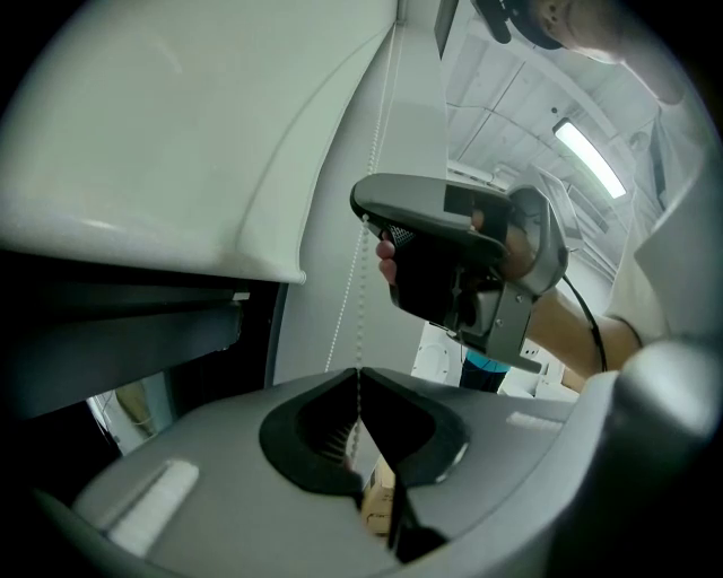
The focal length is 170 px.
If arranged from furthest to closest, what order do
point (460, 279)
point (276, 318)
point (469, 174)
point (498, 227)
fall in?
point (469, 174), point (276, 318), point (460, 279), point (498, 227)

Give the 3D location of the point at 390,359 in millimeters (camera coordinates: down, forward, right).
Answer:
(118, 259, 51)

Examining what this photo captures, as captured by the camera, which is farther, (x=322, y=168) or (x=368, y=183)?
(x=322, y=168)

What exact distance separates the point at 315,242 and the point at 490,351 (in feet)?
0.862

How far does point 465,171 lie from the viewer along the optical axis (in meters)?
1.384

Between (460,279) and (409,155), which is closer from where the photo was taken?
(460,279)

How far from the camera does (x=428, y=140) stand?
266 millimetres

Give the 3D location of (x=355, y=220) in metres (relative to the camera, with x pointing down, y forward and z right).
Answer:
(-0.108, 0.267, -0.006)

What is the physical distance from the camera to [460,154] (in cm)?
152.9

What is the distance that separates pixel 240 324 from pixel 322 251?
174 millimetres

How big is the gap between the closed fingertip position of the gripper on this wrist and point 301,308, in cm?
18.6

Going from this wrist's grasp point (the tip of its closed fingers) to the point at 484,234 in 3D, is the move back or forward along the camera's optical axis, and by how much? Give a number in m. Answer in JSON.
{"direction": "back", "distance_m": 0.022}

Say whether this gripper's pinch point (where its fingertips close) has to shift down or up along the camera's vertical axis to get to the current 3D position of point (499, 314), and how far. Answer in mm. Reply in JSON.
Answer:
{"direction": "up", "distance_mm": 35}

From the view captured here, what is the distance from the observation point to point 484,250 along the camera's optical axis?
9.6 cm

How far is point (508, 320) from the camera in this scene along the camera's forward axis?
91mm

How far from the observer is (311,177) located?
238 millimetres

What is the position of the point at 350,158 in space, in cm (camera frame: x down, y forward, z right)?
(-23.6, 27.0, -1.5)

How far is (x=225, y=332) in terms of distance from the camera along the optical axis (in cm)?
19.6

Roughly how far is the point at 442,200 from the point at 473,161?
97.02 inches

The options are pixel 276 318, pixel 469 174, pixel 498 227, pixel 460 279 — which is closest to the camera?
pixel 498 227

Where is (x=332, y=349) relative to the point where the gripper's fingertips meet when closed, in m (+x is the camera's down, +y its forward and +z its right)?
(0.048, 0.154, -0.050)

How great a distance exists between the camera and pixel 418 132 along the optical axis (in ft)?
0.879

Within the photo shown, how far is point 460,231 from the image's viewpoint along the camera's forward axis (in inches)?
3.52

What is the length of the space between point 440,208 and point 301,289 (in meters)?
0.232

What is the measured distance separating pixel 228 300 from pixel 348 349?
0.189m

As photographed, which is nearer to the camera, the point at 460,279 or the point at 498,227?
the point at 498,227
